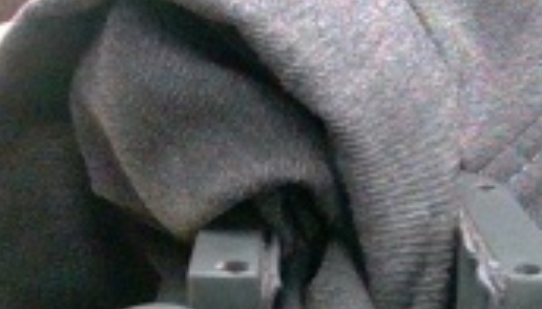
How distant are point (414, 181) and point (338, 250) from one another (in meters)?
0.015

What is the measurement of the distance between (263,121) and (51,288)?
0.055 m

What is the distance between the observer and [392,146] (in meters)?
0.095

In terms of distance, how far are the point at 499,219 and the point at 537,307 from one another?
0.019 metres

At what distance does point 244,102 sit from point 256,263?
24mm

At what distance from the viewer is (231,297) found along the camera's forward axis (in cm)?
8.1

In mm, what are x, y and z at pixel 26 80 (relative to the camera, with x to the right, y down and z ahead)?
(-37, -11, 108)

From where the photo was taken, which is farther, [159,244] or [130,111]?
[159,244]

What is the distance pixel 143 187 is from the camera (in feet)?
0.329

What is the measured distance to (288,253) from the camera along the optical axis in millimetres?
99

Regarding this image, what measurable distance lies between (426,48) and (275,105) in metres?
0.026

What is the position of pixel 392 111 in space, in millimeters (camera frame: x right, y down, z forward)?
(17, -6, 96)

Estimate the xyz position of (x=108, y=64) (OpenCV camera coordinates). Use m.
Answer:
(-0.022, -0.012, 0.099)

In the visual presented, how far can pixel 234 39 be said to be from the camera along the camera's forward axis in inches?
3.83

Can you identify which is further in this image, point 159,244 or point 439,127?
point 159,244

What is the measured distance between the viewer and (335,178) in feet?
0.319

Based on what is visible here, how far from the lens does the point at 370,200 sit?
94 mm

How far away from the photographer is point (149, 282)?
128 mm

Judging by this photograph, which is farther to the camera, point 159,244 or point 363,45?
point 159,244

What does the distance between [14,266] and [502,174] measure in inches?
3.38

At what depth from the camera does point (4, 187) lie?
0.119 meters
